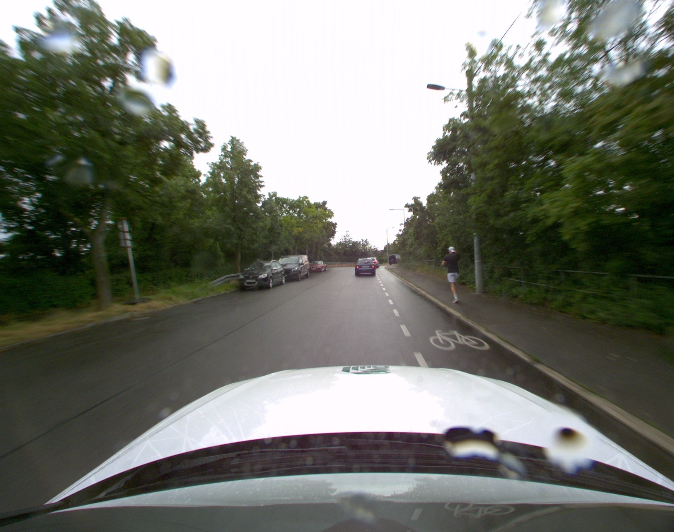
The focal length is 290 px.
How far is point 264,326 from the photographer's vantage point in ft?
22.7

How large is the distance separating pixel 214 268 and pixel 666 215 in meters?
24.2

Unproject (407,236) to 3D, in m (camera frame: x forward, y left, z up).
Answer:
(28.68, -7.28, 2.95)

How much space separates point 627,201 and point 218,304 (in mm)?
11758

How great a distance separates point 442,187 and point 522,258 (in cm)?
592

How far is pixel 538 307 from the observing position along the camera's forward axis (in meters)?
7.51

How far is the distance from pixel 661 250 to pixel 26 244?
19.7 metres

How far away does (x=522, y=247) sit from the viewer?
8.64 meters

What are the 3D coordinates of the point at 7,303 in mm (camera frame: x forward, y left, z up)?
(10106, 10255, -1139)

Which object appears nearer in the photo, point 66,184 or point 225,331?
point 225,331

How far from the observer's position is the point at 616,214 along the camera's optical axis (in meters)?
4.81

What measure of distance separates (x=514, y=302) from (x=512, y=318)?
2.30 m

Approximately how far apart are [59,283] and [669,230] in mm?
17264

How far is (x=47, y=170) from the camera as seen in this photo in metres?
7.79

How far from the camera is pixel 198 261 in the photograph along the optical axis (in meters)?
20.8

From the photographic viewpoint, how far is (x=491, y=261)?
11351 millimetres

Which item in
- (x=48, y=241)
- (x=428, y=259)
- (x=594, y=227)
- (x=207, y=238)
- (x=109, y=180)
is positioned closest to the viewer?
(x=594, y=227)

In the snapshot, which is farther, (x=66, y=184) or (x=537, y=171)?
(x=66, y=184)

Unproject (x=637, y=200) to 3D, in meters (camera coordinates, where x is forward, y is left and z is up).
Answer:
(4.24, -4.87, 1.05)

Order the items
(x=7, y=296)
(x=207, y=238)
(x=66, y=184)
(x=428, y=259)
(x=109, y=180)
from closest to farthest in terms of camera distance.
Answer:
(x=109, y=180), (x=66, y=184), (x=7, y=296), (x=207, y=238), (x=428, y=259)

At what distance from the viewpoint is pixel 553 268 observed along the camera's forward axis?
24.1 ft

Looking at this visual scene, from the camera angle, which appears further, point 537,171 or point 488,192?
point 488,192

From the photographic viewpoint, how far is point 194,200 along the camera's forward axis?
16.8 metres
